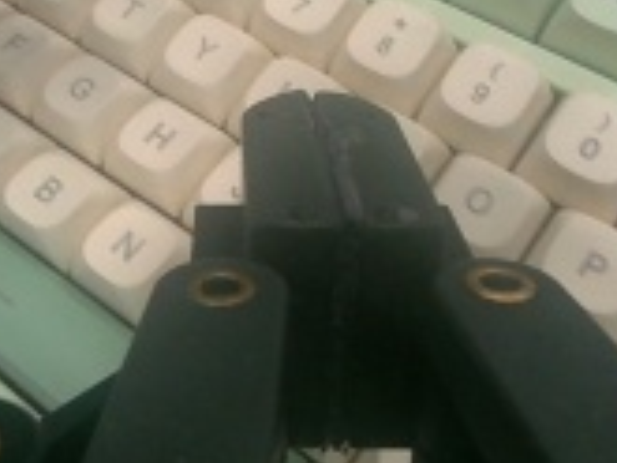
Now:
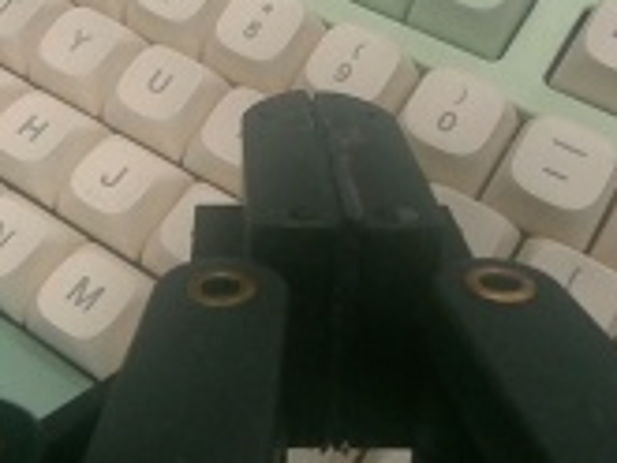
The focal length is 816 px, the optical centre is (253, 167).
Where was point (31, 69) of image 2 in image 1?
[155, 76]
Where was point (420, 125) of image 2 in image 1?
[561, 150]
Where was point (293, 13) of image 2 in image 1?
[427, 29]
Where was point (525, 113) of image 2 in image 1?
out of view
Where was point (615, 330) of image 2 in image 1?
out of view
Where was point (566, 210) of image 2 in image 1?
out of view
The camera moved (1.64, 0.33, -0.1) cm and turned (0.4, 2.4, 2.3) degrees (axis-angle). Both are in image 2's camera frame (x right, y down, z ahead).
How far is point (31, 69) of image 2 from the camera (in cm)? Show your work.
In image 1: (155, 76)
Lens distortion: small
With the camera's turn undone = (155, 76) rotated by (-0.4, -2.4, -2.3) degrees = (117, 86)
Shift in x = 117 - 31 = 86 px
Pixels from centre = 117 - 253 = -136 px
Depth = (focal length · move right - pixels from centre · move ahead) / shift = (816 · 1.64 - (-136) · (-0.1)) / 86 = (1338.24 - 13.6) / 86 = 1324.64 / 86 = 15.4 cm
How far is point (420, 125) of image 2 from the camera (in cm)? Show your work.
In image 1: (561, 150)
Lens distortion: small
With the camera's turn undone = (561, 150) rotated by (-0.4, -2.4, -2.3) degrees = (522, 144)
Shift in x = 522 - 420 = 102 px
Pixels from centre = 522 - 253 = 269 px
Depth = (focal length · move right - pixels from centre · move ahead) / shift = (816 · 1.64 - 269 · (-0.1)) / 102 = (1338.24 - (-26.9)) / 102 = 1365.14 / 102 = 13.4 cm
